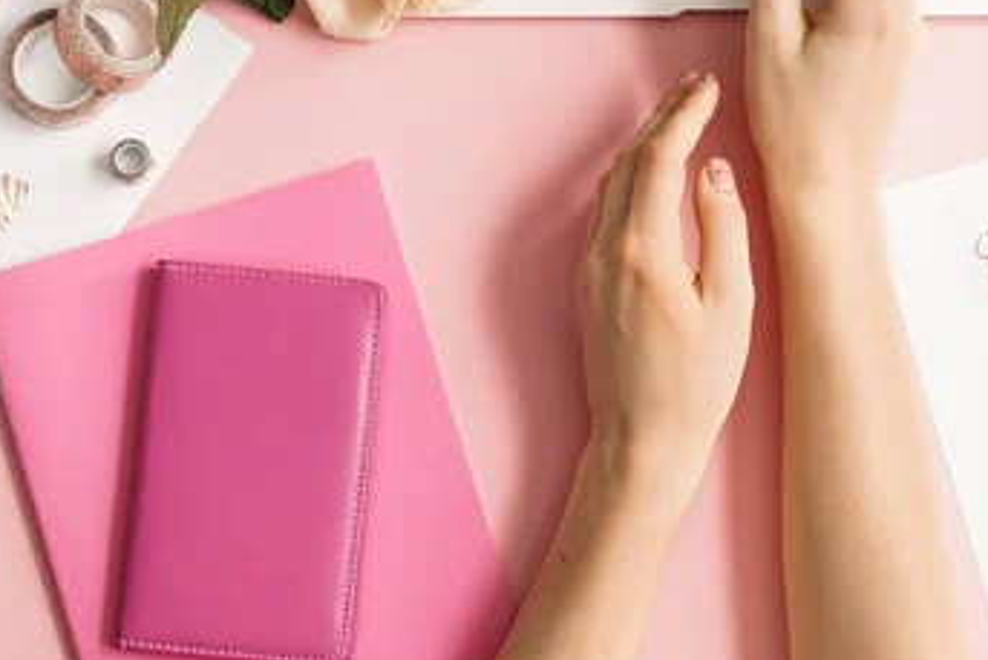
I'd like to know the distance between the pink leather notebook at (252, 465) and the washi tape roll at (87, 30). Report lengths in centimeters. About 18.3 centimeters.
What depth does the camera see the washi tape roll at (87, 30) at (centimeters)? About 90.6 centimeters.
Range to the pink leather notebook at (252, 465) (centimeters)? About 91.6 centimeters.
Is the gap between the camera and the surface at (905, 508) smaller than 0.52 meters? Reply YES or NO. NO.
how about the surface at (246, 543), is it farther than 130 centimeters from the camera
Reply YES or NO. NO.
